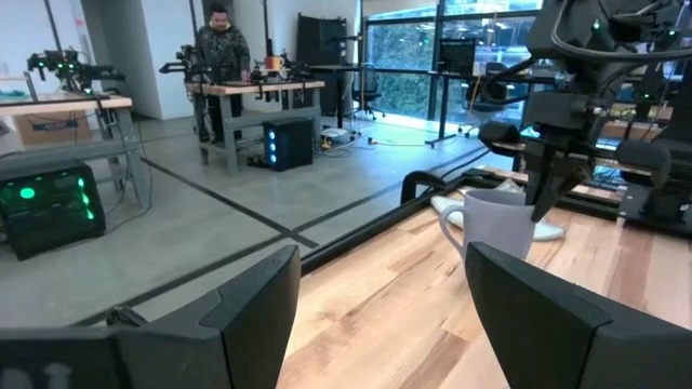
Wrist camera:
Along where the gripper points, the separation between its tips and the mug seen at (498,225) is 27.0 centimeters.
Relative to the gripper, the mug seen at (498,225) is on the right.
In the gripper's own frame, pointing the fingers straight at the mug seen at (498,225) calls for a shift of 16.0 centimeters to the right and 11.1 centimeters down.
